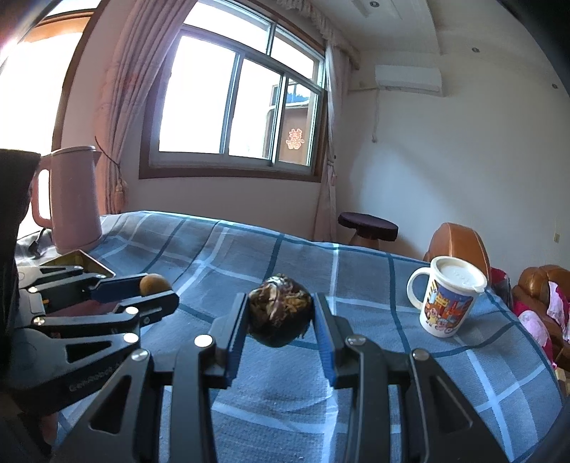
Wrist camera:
The photo places point (177, 152) at a depth of 1168mm.
From where the picture was taken, point (155, 182) is about 1080mm away.
Relative to the camera, point (168, 131) sits at a depth of 1103mm.
